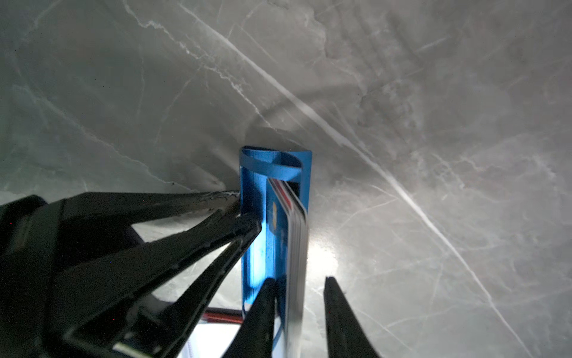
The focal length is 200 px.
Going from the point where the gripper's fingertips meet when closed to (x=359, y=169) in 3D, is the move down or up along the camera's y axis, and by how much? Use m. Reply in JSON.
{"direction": "up", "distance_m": 0.054}

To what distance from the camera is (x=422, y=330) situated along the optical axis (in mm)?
154

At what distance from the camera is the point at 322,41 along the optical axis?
11.4 centimetres

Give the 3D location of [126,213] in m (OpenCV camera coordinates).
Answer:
(-0.086, 0.018, 0.104)

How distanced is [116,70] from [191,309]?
14.6 centimetres

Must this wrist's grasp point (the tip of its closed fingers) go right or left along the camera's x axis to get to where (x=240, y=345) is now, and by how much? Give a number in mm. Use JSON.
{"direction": "left", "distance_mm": 17}

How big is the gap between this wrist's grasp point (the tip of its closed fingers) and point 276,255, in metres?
0.023

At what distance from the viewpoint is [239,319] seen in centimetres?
16.9

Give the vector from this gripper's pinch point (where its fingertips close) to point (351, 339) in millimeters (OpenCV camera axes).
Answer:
(17, -4, -34)

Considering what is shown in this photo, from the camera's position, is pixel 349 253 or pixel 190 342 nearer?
pixel 349 253

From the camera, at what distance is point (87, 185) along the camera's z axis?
15.4 cm

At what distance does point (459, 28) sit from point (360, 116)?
2.49 inches

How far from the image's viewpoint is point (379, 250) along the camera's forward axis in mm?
141

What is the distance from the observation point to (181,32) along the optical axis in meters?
0.120

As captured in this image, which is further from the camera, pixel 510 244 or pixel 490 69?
pixel 510 244

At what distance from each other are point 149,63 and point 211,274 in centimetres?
12.7

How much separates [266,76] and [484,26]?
0.390 feet

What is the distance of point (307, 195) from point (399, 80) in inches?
3.24

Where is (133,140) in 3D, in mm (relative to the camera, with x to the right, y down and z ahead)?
(-112, -23, 141)

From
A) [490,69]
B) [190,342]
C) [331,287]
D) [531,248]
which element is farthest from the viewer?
[190,342]

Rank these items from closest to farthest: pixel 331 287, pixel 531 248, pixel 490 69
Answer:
pixel 331 287 → pixel 490 69 → pixel 531 248

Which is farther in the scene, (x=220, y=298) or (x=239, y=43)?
(x=220, y=298)

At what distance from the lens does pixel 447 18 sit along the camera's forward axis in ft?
0.346

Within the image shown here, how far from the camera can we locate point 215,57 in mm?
122

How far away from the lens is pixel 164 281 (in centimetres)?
9.0

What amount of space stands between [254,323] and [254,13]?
141mm

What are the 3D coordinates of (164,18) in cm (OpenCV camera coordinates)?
(-7.7, -8.7, 11.9)
